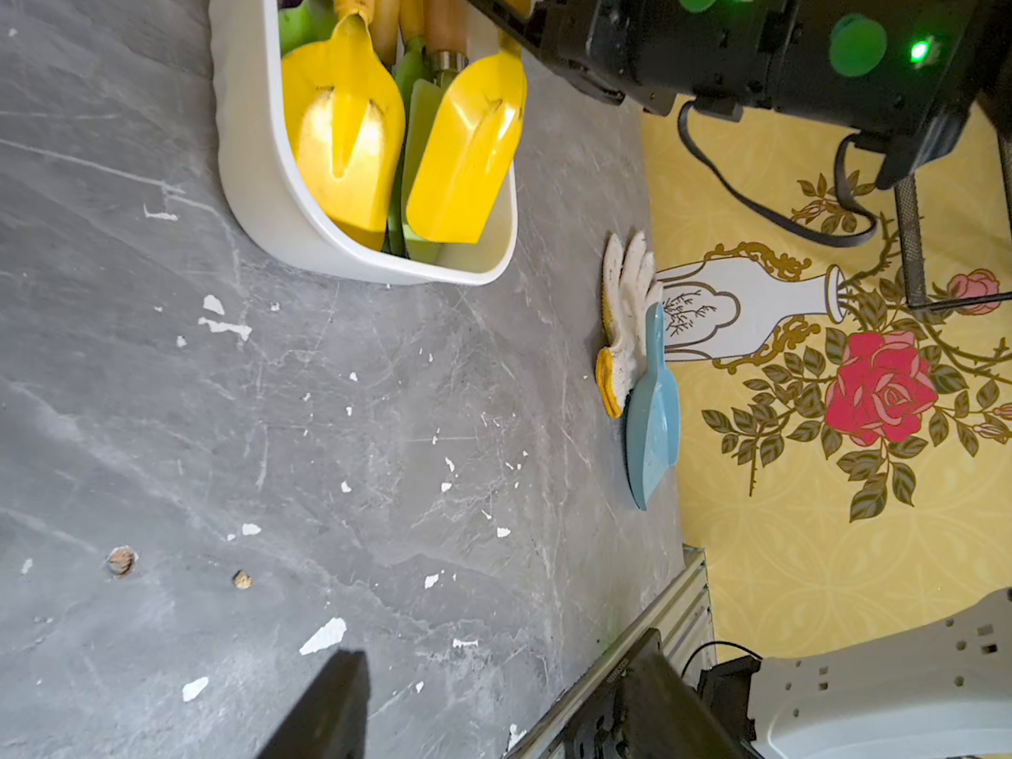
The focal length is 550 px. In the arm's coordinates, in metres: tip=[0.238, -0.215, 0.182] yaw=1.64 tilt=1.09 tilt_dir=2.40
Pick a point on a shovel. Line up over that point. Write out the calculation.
Shovel: at (339, 89)
Going straight down, the gripper lands at: (88, 581)
Error right in the picture ≈ 0.052 m
Error up in the picture ≈ 0.189 m
Picture right, in the arm's axes = (cos(yaw), sin(yaw)) = (cos(1.64), sin(1.64)) = (-0.069, 0.998)
Picture up, in the arm's axes = (-sin(yaw), cos(yaw)) = (-0.998, -0.069)
Move = error right * picture right + error up * picture up = 0.052 * (-0.069, 0.998) + 0.189 * (-0.998, -0.069) = (-0.192, 0.039) m
Target = tip + move = (0.238, -0.215) + (-0.192, 0.039) = (0.046, -0.176) m
Distance to move = sqrt((-0.192)^2 + 0.039^2) = 0.196 m
Lined up before the move (within 0.02 m)? 0.196 >= 0.02, so no
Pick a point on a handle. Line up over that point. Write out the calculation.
Handle: at (443, 21)
Going straight down, the gripper lands at: (88, 581)
Error right in the picture ≈ 0.109 m
Error up in the picture ≈ 0.255 m
Picture right, in the arm's axes = (cos(yaw), sin(yaw)) = (cos(1.64), sin(1.64)) = (-0.069, 0.998)
Picture up, in the arm's axes = (-sin(yaw), cos(yaw)) = (-0.998, -0.069)
Move = error right * picture right + error up * picture up = 0.109 * (-0.069, 0.998) + 0.255 * (-0.998, -0.069) = (-0.262, 0.091) m
Target = tip + move = (0.238, -0.215) + (-0.262, 0.091) = (-0.024, -0.124) m
Distance to move = sqrt((-0.262)^2 + 0.091^2) = 0.277 m
Lined up before the move (within 0.02 m)? 0.277 >= 0.02, so no
